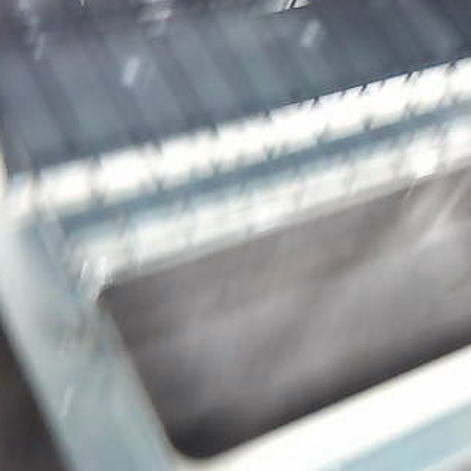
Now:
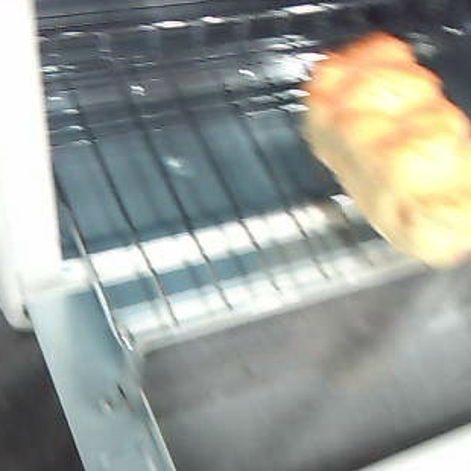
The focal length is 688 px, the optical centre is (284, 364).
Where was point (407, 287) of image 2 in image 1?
[395, 201]
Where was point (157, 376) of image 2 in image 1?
[125, 302]
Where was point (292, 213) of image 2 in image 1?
[266, 117]
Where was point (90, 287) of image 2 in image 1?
[41, 211]
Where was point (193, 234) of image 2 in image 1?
[156, 143]
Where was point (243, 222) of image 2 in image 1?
[212, 128]
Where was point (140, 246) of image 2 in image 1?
[96, 158]
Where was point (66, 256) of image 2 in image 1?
[13, 170]
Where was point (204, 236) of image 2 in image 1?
[168, 144]
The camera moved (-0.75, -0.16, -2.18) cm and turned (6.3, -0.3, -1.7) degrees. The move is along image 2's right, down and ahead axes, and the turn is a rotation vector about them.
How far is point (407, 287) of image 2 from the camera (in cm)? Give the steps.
Match in image 1: (395, 201)
Lens distortion: small
Corrected for the turn = (395, 201) rotated by (-6.3, 0.3, 1.7) degrees = (400, 282)
Disparity in x = 400 - 407 = -7 px, too small to triangulate
Depth ~ 40.4 cm
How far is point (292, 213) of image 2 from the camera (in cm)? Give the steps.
Match in image 1: (266, 117)
Lens distortion: small
Corrected for the turn = (266, 117) rotated by (-6.3, 0.3, 1.7) degrees = (276, 199)
Disparity in x = 276 - 292 = -16 px
Pixels from centre = 276 - 284 = -8 px
Depth = (focal length * move right - pixels from centre * move ahead) / disparity = (688 * (-0.75) - (-8) * (-2.18)) / (-16) = (-516 - 17.44) / (-16) = -533.44 / (-16) = 33.3 cm
